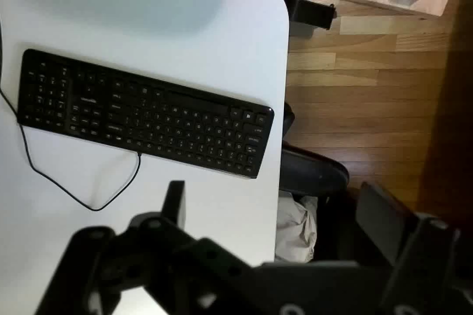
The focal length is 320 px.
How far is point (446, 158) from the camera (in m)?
1.317
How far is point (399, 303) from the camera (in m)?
0.071
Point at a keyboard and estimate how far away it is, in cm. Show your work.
Location: (90, 102)
Edges: (20, 85), (266, 144)
Apparent size = sqrt((266 - 20)^2 + (144 - 85)^2) = 253 px
Actual size: about 44.9 cm
Depth = focal length * actual size / apparent size = 320 * 44.9 / 253 = 56.8 cm
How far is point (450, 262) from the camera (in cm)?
8.9
